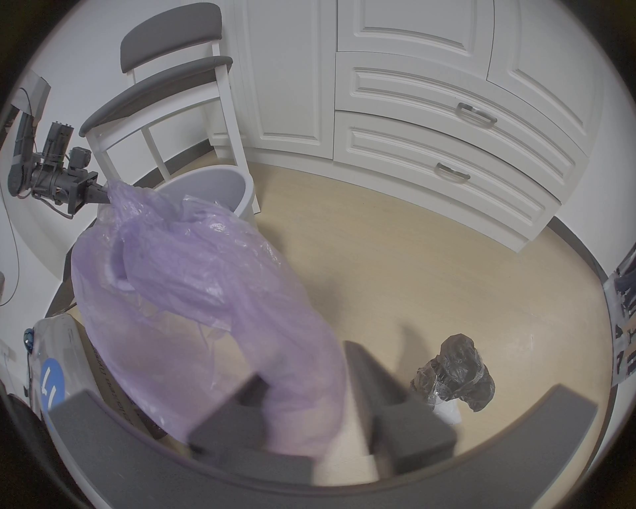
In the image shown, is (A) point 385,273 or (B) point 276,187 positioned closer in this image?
(A) point 385,273

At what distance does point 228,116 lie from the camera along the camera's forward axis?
296 mm

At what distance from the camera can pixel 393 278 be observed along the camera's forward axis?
38.2 cm

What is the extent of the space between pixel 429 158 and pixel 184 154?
1330 millimetres

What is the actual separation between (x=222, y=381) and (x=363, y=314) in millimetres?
286

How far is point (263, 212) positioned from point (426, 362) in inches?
23.03

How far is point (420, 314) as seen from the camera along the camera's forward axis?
0.33 m

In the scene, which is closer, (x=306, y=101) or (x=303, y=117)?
(x=306, y=101)

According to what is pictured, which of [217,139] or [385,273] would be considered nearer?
[385,273]

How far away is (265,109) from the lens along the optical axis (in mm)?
530

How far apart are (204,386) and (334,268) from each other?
1.152 feet

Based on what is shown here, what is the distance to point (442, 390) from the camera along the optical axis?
0.482ft

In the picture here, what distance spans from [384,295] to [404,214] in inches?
12.26

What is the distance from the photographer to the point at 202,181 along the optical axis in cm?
24.5

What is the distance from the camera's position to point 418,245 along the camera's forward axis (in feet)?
1.45

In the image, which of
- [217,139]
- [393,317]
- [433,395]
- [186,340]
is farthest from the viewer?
[217,139]

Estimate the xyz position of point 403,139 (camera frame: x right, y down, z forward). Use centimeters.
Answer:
(25.4, -34.0, 41.5)

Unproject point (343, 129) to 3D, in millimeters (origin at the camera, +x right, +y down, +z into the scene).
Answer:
(82, -410, 479)

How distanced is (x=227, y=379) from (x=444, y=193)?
0.72 m

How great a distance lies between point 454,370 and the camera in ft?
0.48

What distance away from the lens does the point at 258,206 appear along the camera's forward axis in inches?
20.69

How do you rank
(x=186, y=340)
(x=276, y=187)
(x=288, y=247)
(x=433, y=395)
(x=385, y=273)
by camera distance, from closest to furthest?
(x=433, y=395) → (x=186, y=340) → (x=385, y=273) → (x=288, y=247) → (x=276, y=187)

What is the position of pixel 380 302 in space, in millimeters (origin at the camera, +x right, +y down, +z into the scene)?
(134, 101, 349)
